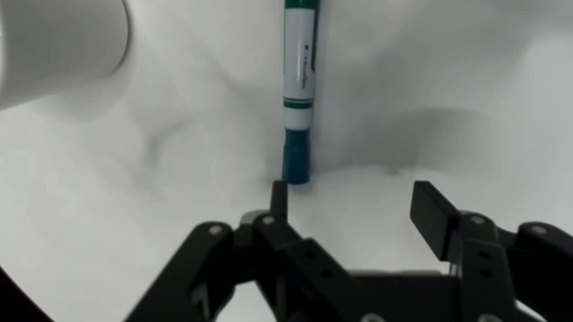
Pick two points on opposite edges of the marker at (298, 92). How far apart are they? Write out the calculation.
True size ~ 1.7 cm
Opposite edges: (283, 92), (314, 92)
Apparent size = 314 - 283 = 31 px
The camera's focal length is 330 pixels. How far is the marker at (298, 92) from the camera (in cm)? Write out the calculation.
Depth = focal length * true size / apparent size = 330 * 1.7 / 31 = 18.1 cm
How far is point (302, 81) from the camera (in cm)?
17.7
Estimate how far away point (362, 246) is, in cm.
21.9
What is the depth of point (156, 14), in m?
0.192
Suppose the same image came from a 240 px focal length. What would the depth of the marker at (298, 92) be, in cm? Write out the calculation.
Depth = focal length * true size / apparent size = 240 * 1.7 / 31 = 13.2 cm
